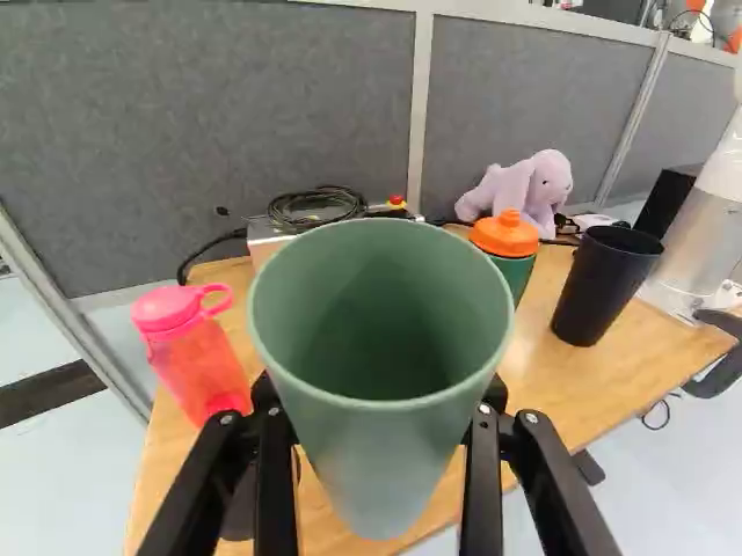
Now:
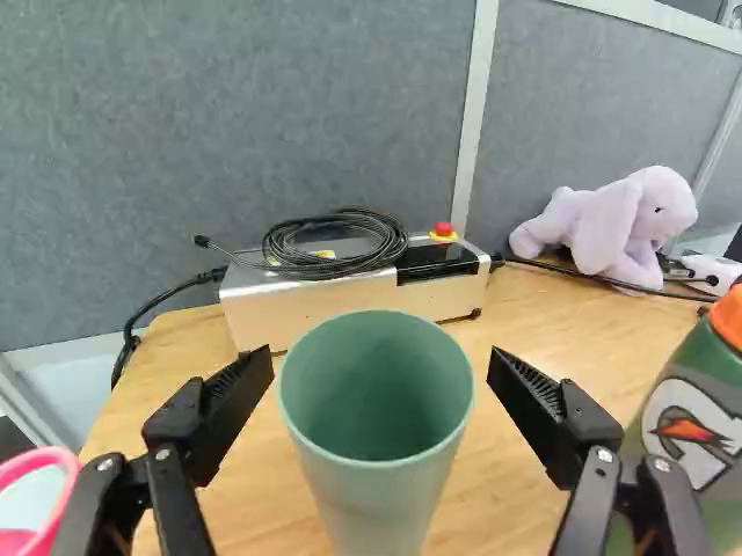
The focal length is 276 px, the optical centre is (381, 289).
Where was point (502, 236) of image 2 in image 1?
[450, 205]
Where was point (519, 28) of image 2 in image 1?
[451, 42]
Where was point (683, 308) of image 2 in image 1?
[562, 252]
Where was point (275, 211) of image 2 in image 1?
[272, 187]
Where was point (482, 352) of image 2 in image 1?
hidden
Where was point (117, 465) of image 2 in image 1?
on the gripper
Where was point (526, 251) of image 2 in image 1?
[467, 216]
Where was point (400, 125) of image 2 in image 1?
[363, 120]
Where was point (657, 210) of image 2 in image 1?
[544, 182]
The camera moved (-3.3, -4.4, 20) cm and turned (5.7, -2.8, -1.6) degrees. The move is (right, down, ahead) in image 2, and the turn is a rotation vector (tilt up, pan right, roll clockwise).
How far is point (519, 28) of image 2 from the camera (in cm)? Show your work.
Same point in image 1: (451, 42)
Lens distortion: too large to triangulate
Depth ≈ 46.1 cm
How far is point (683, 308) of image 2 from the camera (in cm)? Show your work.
Same point in image 1: (562, 252)
Lens distortion: too large to triangulate
Depth ≈ 47.3 cm
